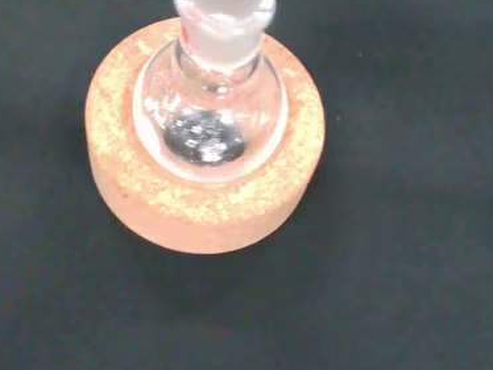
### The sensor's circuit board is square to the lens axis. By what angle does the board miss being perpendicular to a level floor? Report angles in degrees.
66°

